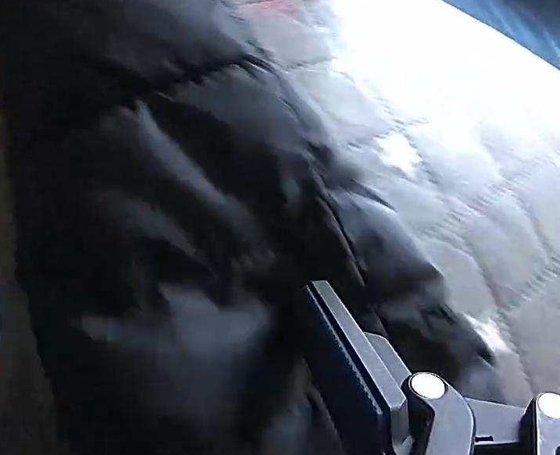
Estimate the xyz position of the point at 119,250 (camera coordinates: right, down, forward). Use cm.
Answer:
(-4.5, 0.7, 13.1)

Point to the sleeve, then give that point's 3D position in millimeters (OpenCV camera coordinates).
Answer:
(161, 117), at (-38, -35, 149)

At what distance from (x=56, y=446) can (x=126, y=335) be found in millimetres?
120

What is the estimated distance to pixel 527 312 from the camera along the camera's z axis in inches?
11.86

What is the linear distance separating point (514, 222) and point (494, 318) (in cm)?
7.7

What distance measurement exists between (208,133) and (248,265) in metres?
0.044

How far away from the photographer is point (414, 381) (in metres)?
0.086

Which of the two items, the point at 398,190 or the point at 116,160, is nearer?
the point at 116,160

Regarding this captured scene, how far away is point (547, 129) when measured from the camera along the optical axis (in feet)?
1.267

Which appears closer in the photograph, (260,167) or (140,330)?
(140,330)

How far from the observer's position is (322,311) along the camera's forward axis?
0.112 m

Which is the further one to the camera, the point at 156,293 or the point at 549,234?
the point at 549,234

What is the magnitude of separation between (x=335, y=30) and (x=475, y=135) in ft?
0.447

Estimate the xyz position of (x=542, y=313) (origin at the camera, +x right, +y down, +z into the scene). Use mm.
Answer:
(191, 65, 305)

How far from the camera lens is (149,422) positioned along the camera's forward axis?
0.374 ft

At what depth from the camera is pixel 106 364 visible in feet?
0.389

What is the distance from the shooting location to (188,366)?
4.79 inches

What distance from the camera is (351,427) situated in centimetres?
9.0
